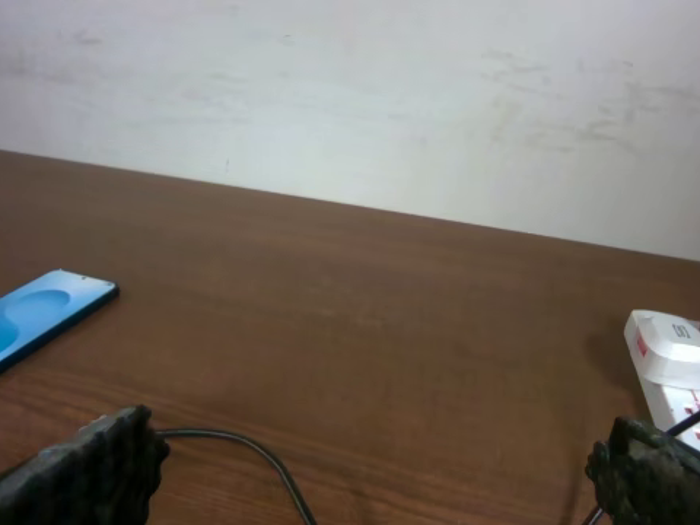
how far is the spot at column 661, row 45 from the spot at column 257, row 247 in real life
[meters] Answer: 0.482 meters
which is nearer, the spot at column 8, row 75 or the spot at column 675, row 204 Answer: That would be the spot at column 675, row 204.
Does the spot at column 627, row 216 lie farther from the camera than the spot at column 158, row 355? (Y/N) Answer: Y.
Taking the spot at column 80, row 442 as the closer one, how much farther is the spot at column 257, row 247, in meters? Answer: By about 0.456 meters.
